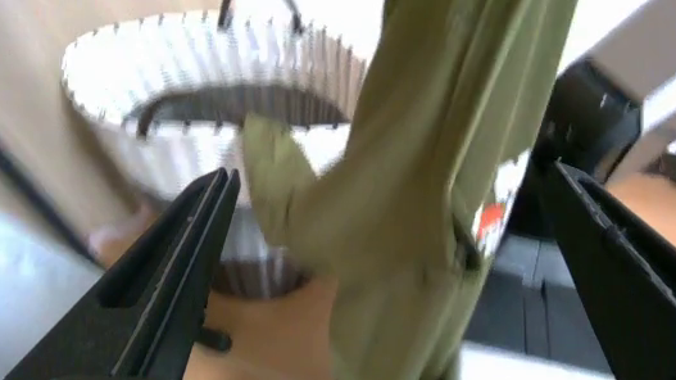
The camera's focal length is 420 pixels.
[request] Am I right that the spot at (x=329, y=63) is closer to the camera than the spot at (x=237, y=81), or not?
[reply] Yep
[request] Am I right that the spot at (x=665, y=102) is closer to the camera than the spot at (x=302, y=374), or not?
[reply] Yep
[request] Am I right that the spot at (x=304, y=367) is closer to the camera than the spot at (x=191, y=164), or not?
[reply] Nope
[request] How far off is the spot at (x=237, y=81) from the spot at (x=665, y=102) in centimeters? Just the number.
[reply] 77.4
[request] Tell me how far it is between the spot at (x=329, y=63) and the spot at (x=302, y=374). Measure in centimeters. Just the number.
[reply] 58.6
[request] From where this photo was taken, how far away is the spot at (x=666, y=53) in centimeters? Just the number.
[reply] 28.0
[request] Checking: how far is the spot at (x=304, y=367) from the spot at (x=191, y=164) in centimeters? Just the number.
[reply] 45.7
